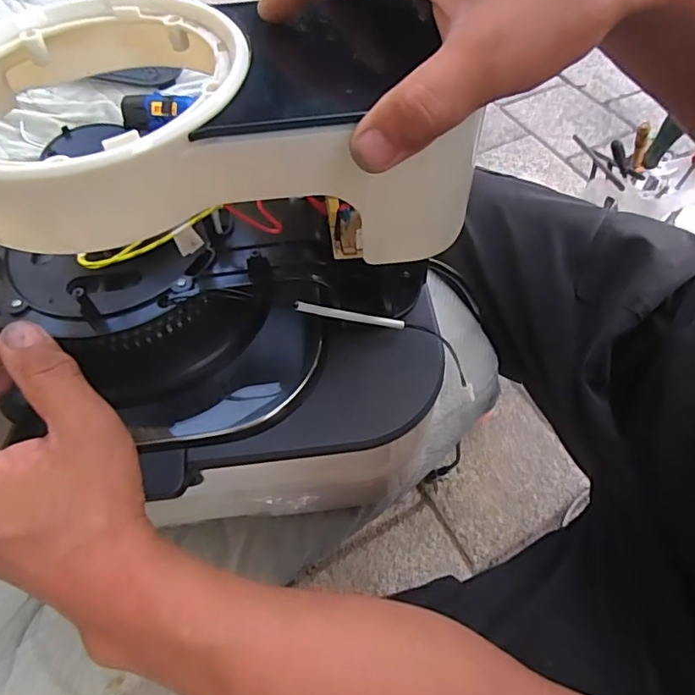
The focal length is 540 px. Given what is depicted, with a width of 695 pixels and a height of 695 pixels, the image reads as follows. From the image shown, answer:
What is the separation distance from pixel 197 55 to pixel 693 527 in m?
0.43

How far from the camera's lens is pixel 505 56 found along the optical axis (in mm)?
205

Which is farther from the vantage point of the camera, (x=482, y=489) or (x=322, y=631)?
(x=482, y=489)

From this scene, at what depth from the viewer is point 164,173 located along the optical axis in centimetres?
22.9

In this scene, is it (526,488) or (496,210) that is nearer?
(496,210)

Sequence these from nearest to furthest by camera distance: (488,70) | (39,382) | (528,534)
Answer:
(488,70), (39,382), (528,534)

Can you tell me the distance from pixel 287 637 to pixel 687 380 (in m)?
0.31

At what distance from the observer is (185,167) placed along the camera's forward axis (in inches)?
9.10

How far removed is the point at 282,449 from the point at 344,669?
111 mm

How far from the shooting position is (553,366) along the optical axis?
1.626 ft

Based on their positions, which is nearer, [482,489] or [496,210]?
[496,210]

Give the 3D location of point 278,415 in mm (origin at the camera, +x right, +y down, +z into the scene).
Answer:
(-42, 39, 332)

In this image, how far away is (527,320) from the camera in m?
0.51

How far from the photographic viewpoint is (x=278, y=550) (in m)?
0.46

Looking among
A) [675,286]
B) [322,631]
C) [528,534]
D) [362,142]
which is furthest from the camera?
[528,534]

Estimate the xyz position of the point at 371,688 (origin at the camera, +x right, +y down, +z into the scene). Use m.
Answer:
(0.011, 0.160, 0.276)

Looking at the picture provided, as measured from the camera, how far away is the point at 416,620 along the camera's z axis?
31.1cm

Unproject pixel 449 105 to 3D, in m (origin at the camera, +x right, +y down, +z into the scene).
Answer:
(0.041, -0.098, 0.210)

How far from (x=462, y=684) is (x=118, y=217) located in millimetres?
278

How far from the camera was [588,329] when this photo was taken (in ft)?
1.60

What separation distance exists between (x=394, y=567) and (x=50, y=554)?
2.170 ft

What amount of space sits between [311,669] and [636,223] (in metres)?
0.45

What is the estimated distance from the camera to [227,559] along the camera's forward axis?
446 millimetres
